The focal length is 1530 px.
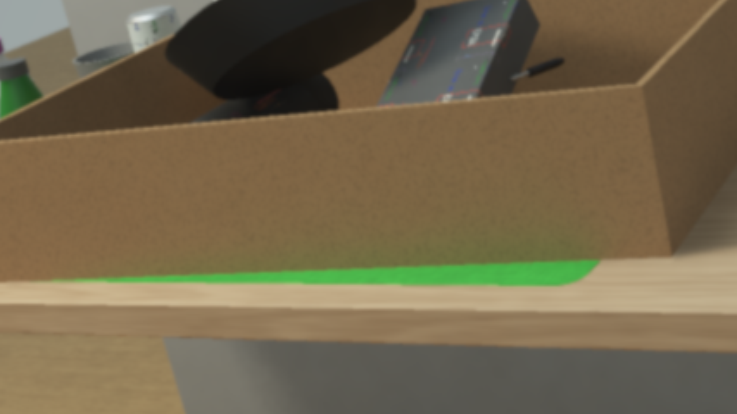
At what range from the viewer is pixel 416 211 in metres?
1.08

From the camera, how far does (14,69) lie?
1431mm

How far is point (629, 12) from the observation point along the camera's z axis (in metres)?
1.37

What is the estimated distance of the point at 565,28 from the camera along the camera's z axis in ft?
4.62

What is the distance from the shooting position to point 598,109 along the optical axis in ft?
3.25

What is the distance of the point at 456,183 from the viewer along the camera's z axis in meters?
1.06

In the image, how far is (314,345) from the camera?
2.18 meters

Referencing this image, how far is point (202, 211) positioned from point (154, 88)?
1.190ft

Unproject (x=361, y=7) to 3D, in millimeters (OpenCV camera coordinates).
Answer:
(-5, -164, 1260)

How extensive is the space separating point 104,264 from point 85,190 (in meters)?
0.06

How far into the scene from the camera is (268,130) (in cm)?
111.4

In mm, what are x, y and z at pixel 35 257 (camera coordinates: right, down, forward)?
(-270, 42, 1267)

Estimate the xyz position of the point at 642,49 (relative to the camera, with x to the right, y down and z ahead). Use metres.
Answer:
(0.251, -0.145, 1.381)

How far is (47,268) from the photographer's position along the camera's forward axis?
4.150ft
